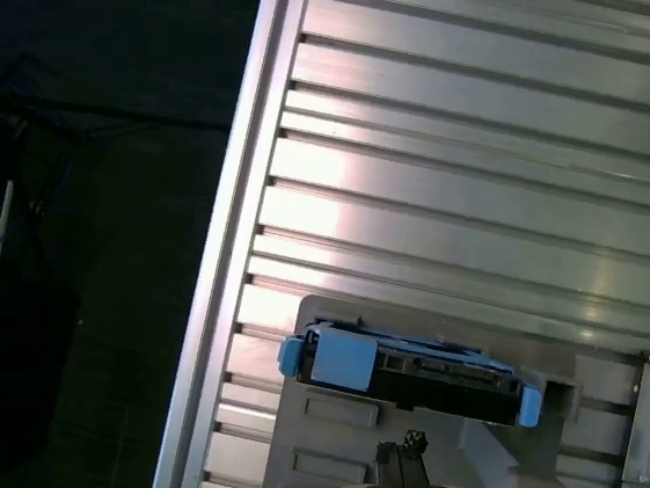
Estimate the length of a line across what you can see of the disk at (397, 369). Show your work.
Actual size ≈ 11.4 cm
Edge pixels: (282, 344), (542, 402)
Size in pixels = √((542 − 282)² + (402 − 344)²) = 266 px
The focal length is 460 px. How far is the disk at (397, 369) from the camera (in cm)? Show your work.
Depth = focal length × actual size / size in pixels = 460 × 11.4 / 266 = 19.7 cm
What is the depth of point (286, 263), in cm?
36.4
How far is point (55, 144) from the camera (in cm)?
114.1
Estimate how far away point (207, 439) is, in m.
0.360
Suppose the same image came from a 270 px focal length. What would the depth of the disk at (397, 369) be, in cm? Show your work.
Depth = focal length × actual size / size in pixels = 270 × 11.4 / 266 = 11.6 cm
